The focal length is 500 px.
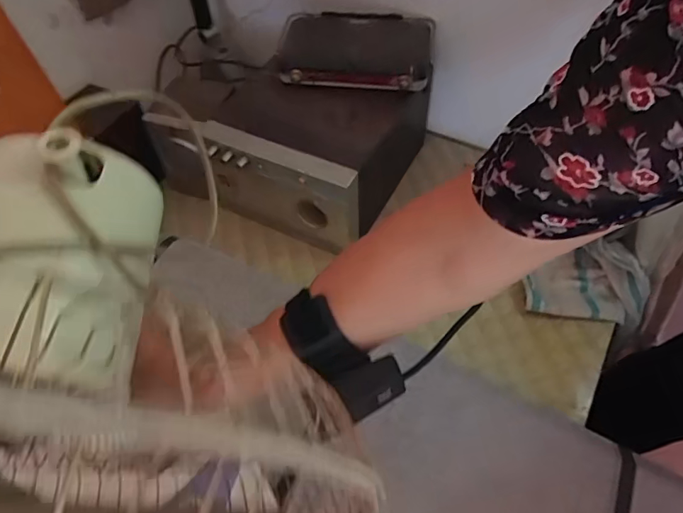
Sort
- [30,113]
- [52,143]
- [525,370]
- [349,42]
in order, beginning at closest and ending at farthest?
[52,143] → [30,113] → [525,370] → [349,42]

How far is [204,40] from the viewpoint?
0.83 meters

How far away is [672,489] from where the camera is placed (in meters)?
0.47

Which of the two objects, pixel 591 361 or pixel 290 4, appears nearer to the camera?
pixel 591 361

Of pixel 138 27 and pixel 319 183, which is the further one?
pixel 138 27

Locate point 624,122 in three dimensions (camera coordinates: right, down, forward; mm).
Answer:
(125, -59, 219)

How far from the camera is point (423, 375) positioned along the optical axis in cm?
56.0

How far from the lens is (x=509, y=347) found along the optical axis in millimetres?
608

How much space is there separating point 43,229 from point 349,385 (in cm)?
20.8

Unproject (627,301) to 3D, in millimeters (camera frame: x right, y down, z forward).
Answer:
(367, 58, 637)

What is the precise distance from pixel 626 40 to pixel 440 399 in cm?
41.5

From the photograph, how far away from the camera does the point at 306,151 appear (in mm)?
633

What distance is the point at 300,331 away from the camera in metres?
0.34

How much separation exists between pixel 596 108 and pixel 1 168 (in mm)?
266

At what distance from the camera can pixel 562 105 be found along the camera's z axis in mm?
244

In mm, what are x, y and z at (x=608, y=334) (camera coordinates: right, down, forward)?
(333, 97, 619)

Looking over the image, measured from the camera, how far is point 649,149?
0.22m

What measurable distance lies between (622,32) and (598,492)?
17.16 inches

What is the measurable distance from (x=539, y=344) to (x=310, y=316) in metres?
0.39

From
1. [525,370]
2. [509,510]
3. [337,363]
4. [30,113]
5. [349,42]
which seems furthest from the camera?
[349,42]

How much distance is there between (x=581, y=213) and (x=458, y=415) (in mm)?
335

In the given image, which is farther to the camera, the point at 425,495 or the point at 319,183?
the point at 319,183

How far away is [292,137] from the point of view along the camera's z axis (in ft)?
2.08
